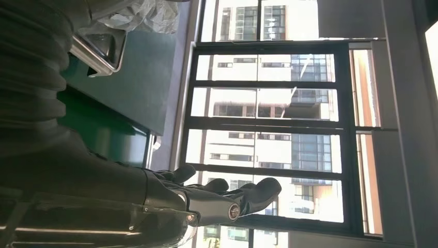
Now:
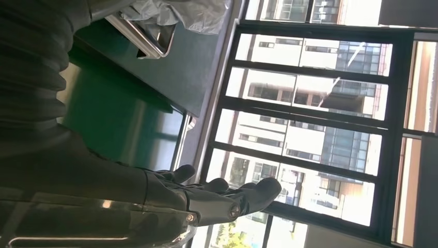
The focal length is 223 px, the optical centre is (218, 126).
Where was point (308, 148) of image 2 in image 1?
[278, 158]
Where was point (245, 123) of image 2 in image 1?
[214, 141]
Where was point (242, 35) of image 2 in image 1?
[200, 56]
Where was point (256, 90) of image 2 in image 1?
[222, 109]
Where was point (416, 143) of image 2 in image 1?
[368, 138]
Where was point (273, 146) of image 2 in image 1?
[245, 161]
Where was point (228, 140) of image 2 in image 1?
[199, 160]
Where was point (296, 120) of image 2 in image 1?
[262, 131]
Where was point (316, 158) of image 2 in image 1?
[287, 167]
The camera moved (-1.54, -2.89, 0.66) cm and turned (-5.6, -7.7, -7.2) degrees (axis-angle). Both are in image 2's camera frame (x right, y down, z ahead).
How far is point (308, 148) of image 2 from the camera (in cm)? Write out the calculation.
In image 1: (278, 158)
Lens distortion: small
With the camera's turn undone = (278, 158) rotated by (5.6, 7.7, 7.2) degrees = (307, 146)
Parallax in y = 146 - 148 = -2 px, too small to triangulate
Depth ≈ 225.8 cm
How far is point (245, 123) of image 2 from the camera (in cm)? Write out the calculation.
In image 1: (214, 141)
Lens distortion: small
With the camera's turn undone = (214, 141) rotated by (5.6, 7.7, 7.2) degrees = (244, 120)
Parallax in y = 120 - 123 = -3 px, too small to triangulate
Depth ≈ 246.2 cm
